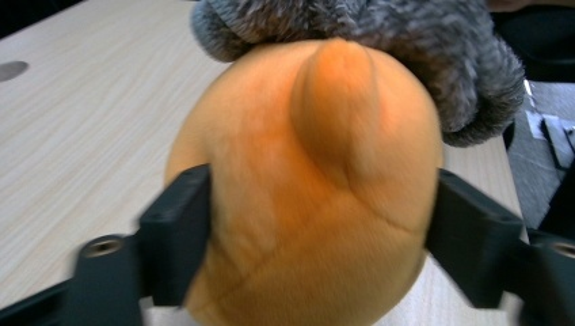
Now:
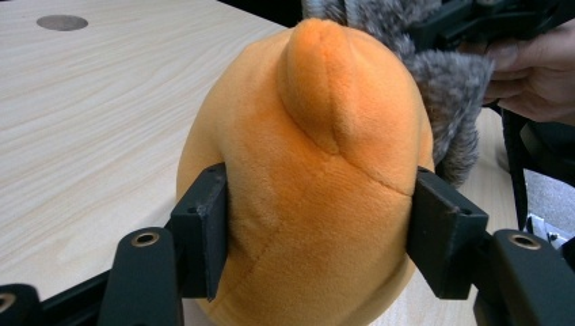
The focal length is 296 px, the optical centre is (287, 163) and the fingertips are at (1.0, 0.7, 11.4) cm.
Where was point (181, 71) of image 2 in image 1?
[131, 86]
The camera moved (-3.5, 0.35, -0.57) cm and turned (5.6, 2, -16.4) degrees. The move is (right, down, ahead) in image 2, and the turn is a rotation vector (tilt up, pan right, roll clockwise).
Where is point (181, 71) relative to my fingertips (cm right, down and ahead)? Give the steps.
Same point in image 1: (131, 86)
Lens distortion: small
With the camera's turn undone = (131, 86) rotated by (-5.6, -2, 16.4) degrees = (146, 73)
Disparity in x = 146 - 181 = -35 px
Pixels from centre = 146 - 287 = -141 px
Depth = (focal length · move right - pixels from centre · move ahead) / disparity = (296 · (-3.5) - (-141) · (-0.57)) / (-35) = (-1036 - 80.37) / (-35) = -1116.37 / (-35) = 31.9 cm
Right of the camera ≈ -11.6 cm
Down from the camera ≈ -10.0 cm
Offset = (right, down, depth) - fingertips = (-11.6, -10.0, 31.9) - (1.0, 0.7, 11.4) = (-12.6, -10.7, 20.5) cm
Would the fingertips close on that exact spot? no
